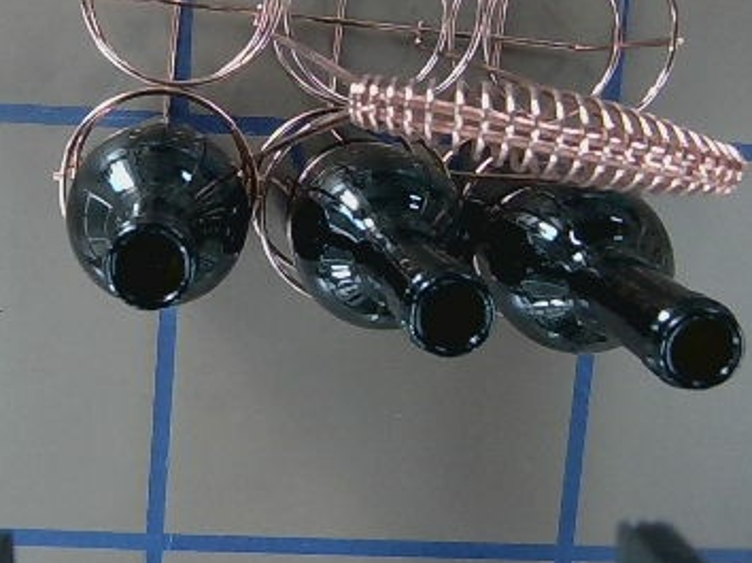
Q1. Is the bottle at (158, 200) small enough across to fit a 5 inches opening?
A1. yep

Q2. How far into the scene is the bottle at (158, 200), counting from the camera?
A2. 13.6 inches

